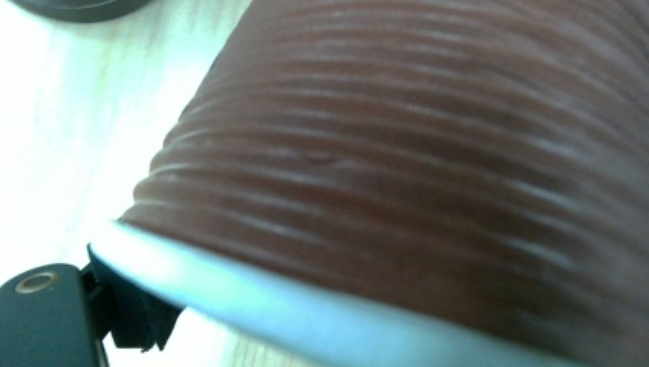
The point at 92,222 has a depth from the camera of 15.4cm.
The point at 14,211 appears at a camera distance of 15.1cm.
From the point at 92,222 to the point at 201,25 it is 10.9cm.
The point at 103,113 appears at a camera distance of 15.8cm.
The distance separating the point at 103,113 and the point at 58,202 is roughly 4.6cm.
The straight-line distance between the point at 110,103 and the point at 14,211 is 6.5cm.
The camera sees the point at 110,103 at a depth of 15.9cm.
